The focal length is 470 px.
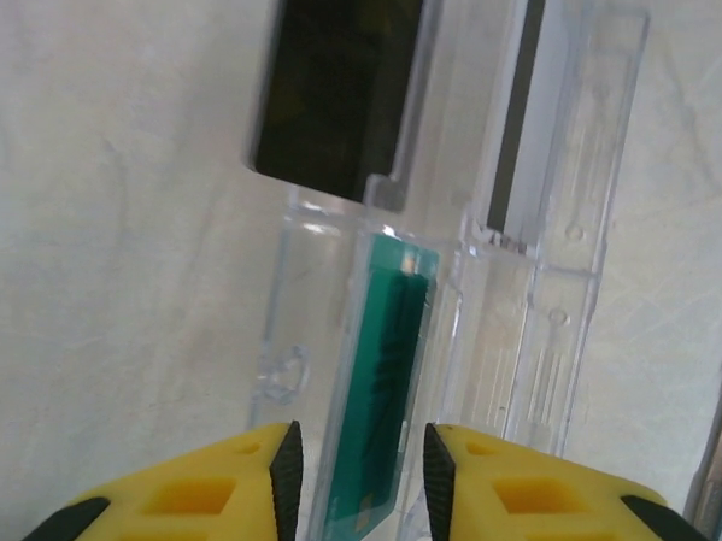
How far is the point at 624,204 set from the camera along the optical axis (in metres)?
0.20

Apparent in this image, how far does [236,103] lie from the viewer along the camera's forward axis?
0.24 m

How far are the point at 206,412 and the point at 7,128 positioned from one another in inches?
8.24

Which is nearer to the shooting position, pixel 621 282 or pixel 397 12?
pixel 397 12

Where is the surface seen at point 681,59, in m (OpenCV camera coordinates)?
(0.134, -0.088, 0.196)

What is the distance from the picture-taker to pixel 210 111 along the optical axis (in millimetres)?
247

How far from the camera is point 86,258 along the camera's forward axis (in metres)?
0.26

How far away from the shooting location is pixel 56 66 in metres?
0.27

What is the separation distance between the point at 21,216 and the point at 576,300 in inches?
11.99

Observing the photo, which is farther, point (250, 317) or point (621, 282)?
point (250, 317)

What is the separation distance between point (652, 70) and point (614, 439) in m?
0.16

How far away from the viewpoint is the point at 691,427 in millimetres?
191

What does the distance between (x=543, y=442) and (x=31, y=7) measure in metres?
0.37

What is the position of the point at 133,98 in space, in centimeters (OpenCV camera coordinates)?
(-12.6, -9.5, 25.9)

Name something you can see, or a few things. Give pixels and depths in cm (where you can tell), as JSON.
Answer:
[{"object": "clear-teal credit card", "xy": [385, 390]}, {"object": "clear plastic rack", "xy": [547, 342]}, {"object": "black card", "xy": [336, 88], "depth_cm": 12.5}]

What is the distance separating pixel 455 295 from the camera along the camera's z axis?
212 mm

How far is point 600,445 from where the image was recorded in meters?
0.20

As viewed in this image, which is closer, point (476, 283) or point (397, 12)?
point (397, 12)
